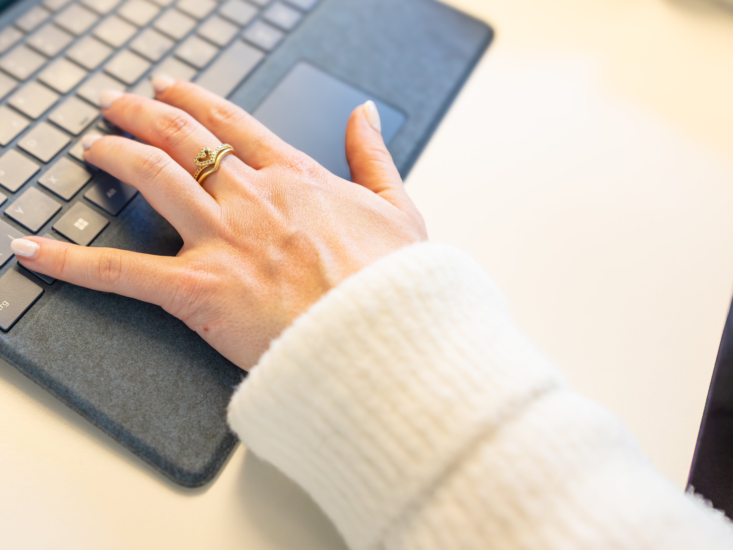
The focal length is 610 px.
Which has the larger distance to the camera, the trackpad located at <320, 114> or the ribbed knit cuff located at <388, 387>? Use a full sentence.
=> Between the trackpad located at <320, 114> and the ribbed knit cuff located at <388, 387>, the object deeper in the scene is the trackpad.
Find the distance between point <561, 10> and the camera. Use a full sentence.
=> From where the picture was taken, point <561, 10> is about 36.5 cm away.
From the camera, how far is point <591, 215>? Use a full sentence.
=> In this image, the depth of point <591, 215> is roughly 28.9 cm.
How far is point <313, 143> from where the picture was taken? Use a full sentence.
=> From the viewpoint of this photo, point <313, 143> is 29.0 cm away.
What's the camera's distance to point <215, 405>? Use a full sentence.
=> The camera sees point <215, 405> at a depth of 22.1 cm.
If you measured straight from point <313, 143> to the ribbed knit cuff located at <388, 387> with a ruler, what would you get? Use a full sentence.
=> distance from point <313, 143> to the ribbed knit cuff located at <388, 387> is roughly 14.5 cm
